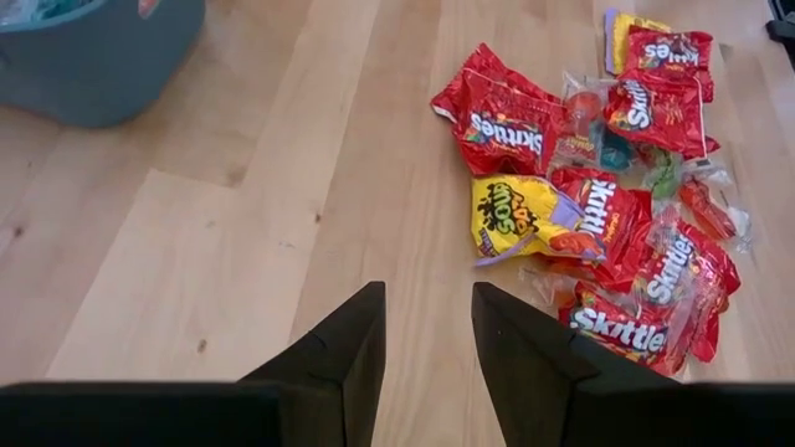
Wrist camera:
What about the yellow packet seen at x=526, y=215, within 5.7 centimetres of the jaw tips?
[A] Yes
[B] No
B
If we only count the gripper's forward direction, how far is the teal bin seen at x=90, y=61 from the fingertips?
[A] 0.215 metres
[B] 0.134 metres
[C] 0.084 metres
C
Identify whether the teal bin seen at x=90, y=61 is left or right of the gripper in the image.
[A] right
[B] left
B
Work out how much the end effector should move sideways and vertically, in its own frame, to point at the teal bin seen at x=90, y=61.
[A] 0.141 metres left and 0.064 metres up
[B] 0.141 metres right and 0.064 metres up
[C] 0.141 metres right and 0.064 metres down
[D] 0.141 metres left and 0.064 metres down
A
